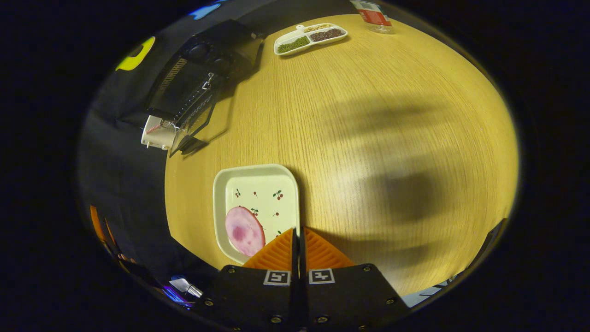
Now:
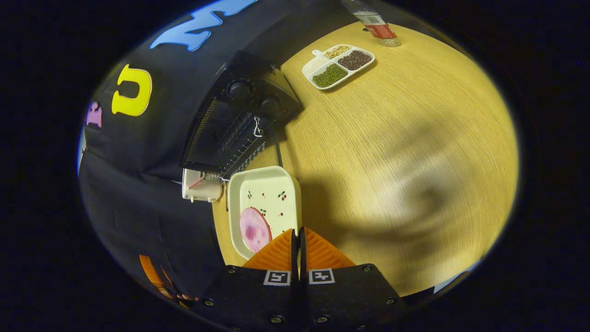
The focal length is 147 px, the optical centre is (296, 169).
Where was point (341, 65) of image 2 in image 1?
[310, 37]
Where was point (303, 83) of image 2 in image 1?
[269, 49]
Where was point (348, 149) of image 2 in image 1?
[270, 110]
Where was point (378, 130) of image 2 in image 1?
[305, 95]
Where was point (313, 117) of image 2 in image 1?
[260, 78]
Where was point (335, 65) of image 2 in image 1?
[304, 37]
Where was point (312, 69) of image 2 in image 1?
[285, 39]
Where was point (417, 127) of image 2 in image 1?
[351, 97]
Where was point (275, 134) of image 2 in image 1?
[220, 88]
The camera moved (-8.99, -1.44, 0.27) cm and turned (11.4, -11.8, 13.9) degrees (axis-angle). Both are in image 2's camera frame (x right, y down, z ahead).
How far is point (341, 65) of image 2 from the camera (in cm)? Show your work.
Same point in image 1: (310, 37)
Lens distortion: too large to triangulate
Depth ~ 21.7 cm
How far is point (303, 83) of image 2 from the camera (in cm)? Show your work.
Same point in image 1: (269, 49)
Lens distortion: too large to triangulate
Depth ~ 30.7 cm
